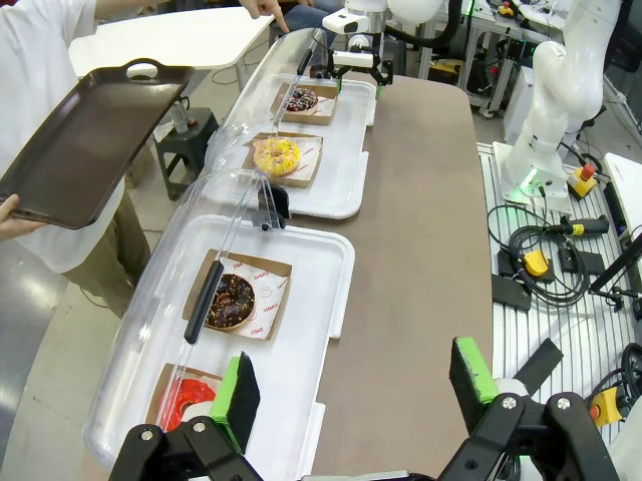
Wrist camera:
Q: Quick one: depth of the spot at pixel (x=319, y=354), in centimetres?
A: 51.9 centimeters
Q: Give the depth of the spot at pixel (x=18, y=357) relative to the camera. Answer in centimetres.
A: 132.7 centimeters
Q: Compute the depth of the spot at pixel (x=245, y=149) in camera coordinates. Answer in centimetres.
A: 53.7 centimeters
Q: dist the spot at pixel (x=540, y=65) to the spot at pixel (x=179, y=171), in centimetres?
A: 188.1 centimeters
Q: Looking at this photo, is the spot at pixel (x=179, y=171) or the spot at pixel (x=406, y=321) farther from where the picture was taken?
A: the spot at pixel (x=179, y=171)
